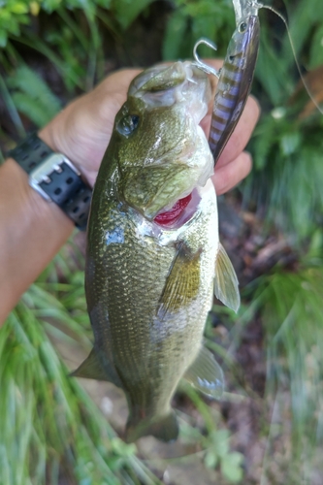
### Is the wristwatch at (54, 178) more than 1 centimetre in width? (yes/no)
Yes.

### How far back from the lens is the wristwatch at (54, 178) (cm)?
31.1 centimetres.

